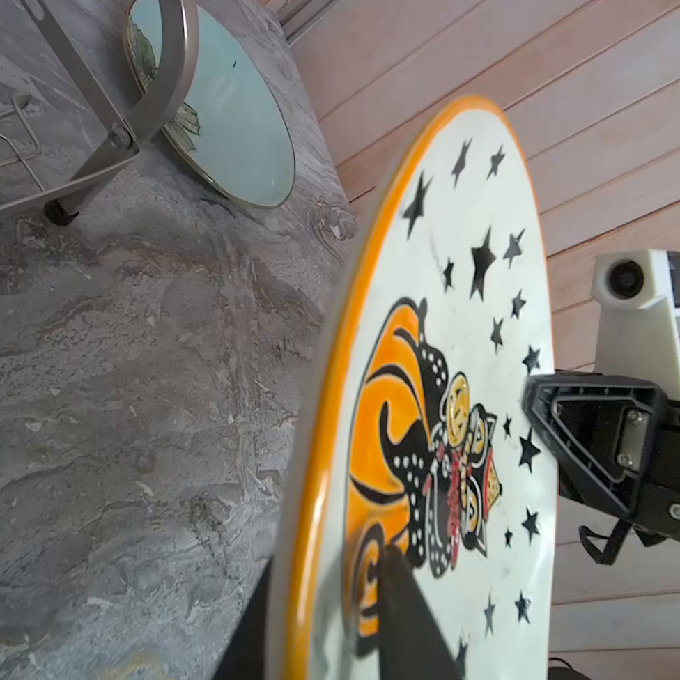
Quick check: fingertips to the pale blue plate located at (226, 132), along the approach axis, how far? Around 16 inches.
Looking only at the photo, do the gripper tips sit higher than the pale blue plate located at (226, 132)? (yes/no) No.
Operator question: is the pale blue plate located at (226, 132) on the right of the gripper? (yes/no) No.
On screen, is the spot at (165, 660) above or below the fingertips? Below.
